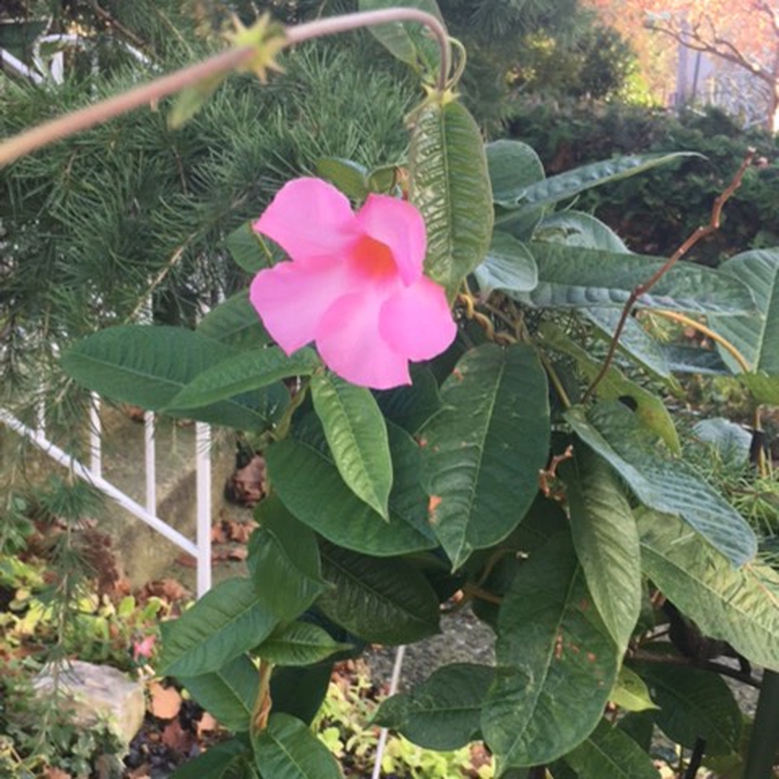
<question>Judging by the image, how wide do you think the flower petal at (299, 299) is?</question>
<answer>roughly 1.7 inches</answer>
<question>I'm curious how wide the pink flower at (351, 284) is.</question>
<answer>roughly 3.5 inches</answer>
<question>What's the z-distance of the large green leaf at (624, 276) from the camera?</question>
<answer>roughly 32.0 inches</answer>
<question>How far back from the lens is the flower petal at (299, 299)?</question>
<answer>roughly 26.3 inches</answer>
